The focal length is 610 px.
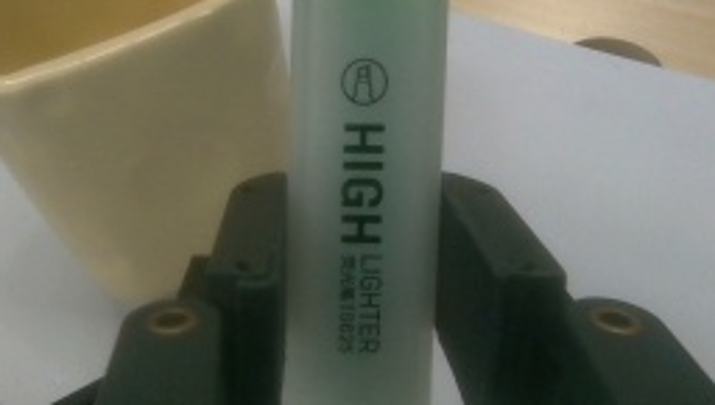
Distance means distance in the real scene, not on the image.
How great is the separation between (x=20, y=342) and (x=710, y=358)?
0.780ft

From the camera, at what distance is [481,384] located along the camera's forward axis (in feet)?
0.257

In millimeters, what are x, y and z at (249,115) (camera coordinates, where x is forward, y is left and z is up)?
(171, 31, 25)

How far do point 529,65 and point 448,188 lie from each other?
0.723ft

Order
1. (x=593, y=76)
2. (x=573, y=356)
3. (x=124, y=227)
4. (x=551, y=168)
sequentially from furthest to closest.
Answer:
1. (x=593, y=76)
2. (x=551, y=168)
3. (x=124, y=227)
4. (x=573, y=356)

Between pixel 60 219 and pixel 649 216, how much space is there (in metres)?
0.211

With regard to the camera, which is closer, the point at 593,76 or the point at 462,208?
the point at 462,208

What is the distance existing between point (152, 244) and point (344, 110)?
12.3 cm

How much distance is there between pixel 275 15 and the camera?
159 millimetres

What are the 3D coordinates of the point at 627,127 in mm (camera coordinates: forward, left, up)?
(270, -115, 33)

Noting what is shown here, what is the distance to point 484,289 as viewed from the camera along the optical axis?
0.253 feet

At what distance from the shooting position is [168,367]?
2.40 inches

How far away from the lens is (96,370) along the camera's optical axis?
207 millimetres

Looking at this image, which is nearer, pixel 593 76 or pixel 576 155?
pixel 576 155

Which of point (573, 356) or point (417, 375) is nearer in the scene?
point (573, 356)

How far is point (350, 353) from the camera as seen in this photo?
90mm

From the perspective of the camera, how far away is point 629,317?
0.072 metres

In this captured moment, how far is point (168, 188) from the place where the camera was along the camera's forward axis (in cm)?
17.2

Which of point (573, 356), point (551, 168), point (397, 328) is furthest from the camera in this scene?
point (551, 168)

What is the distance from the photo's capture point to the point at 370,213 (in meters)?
0.086

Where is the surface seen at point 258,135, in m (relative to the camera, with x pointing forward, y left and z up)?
(0.179, 0.030, 0.020)

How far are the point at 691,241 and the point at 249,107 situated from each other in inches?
6.81

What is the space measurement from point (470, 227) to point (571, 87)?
0.224 m
